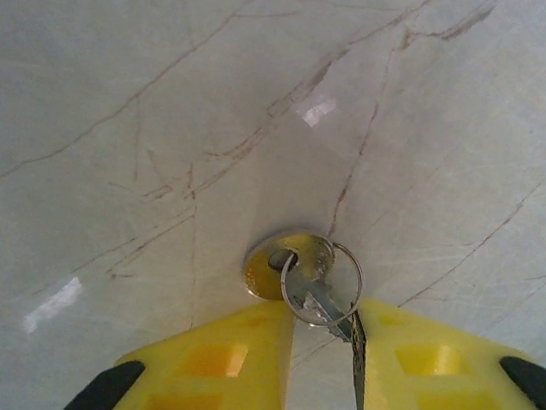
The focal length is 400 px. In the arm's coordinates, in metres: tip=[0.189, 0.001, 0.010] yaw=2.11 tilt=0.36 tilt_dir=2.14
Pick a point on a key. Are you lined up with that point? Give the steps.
Key: pixel (270, 269)
Where the gripper would land: (321, 318)
Error right in the picture ≈ -0.010 m
Error up in the picture ≈ 0.016 m
Picture right, in the arm's axes = (cos(yaw), sin(yaw)) = (cos(2.11), sin(2.11)) = (-0.513, 0.858)
Picture up, in the arm's axes = (-sin(yaw), cos(yaw)) = (-0.858, -0.513)
Move = error right × picture right + error up × picture up = -0.010 × (-0.513, 0.858) + 0.016 × (-0.858, -0.513) = (-0.009, -0.017) m
New position = tip + move = (0.189, 0.001) + (-0.009, -0.017) = (0.180, -0.016) m
Length of the move = √((-0.009)² + (-0.017)²) = 0.019 m
Lined up (within 0.02 m)? 0.019 < 0.02, so yes
